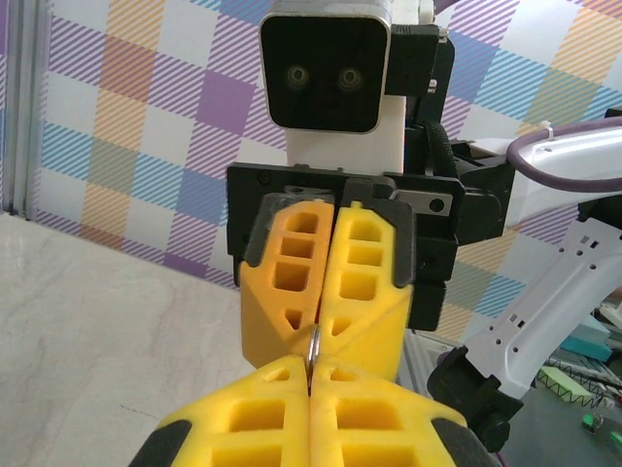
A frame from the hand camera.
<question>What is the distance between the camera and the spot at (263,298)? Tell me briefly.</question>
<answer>About 10.6 centimetres from the camera.</answer>
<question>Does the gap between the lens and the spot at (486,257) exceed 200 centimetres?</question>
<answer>No</answer>
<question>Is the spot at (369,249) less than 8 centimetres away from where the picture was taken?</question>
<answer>No</answer>
